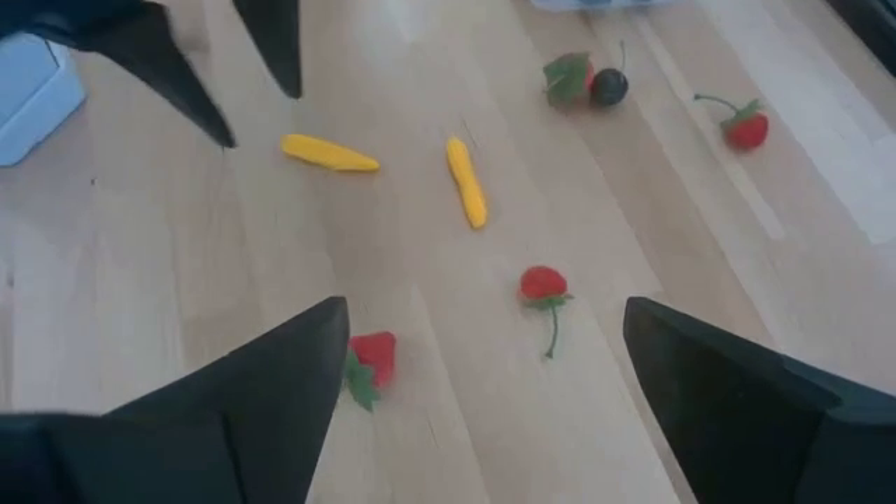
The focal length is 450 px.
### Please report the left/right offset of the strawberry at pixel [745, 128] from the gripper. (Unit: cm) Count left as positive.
-19

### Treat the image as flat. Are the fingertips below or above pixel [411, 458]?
above

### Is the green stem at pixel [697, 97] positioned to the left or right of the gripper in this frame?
right

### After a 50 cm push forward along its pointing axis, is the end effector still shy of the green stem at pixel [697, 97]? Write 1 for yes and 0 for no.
0

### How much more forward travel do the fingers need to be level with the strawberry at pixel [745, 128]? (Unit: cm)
22

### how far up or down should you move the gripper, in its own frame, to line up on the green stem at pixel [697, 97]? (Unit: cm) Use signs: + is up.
4

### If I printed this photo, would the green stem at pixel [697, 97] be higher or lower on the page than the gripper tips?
higher

